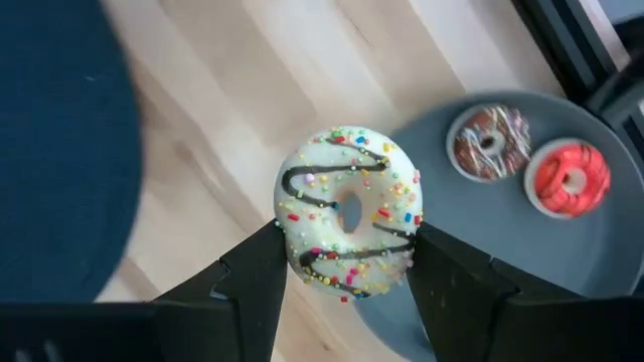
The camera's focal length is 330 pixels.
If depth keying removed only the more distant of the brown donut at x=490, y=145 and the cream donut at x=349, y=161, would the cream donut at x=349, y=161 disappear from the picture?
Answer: no
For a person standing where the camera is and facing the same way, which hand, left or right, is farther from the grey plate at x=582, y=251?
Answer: left
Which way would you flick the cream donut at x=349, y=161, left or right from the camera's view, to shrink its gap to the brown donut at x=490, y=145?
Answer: right
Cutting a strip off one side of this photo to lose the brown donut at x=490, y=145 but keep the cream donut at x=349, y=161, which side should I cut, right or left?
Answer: right
